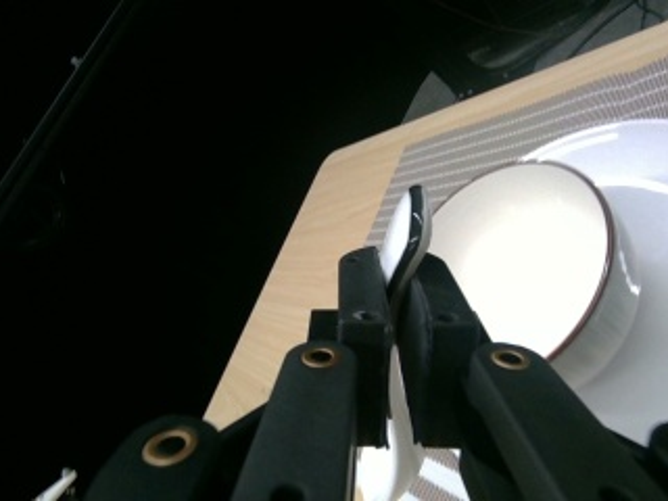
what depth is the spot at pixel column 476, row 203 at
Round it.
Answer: 9 in
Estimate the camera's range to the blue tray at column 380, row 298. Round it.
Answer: no blue tray in this image
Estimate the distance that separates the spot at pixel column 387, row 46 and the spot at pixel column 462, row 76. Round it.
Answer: 14 in
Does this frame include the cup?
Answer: yes
